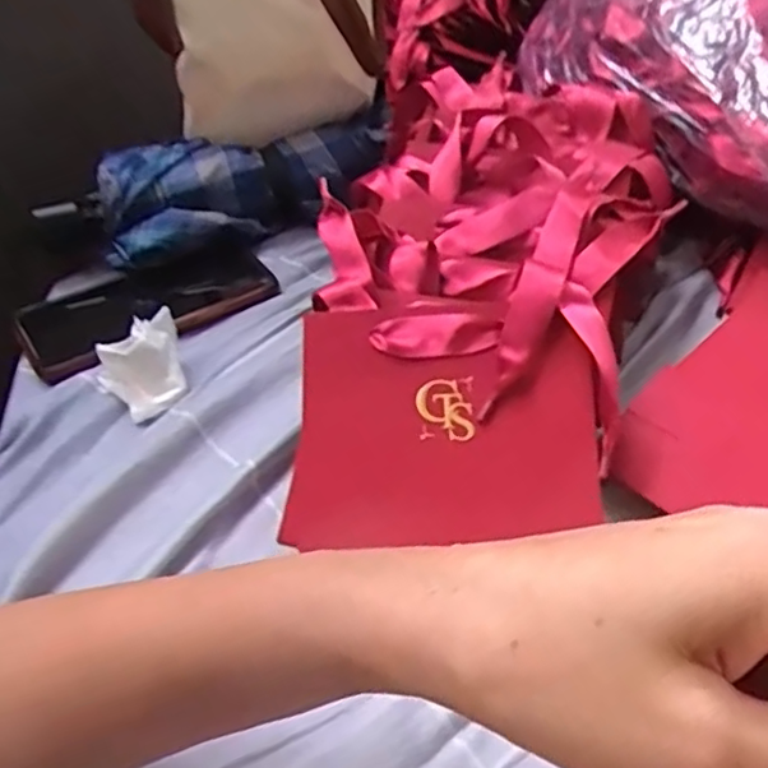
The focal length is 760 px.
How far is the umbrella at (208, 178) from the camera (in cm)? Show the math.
Edges: (33, 214), (386, 143)
Actual span ≈ 27.3 cm
Span in the image = √((386 - 33)² + (214 - 143)²) = 360 px
Depth = focal length · actual span / span in the image = 760 · 27.3 / 360 = 57.6 cm
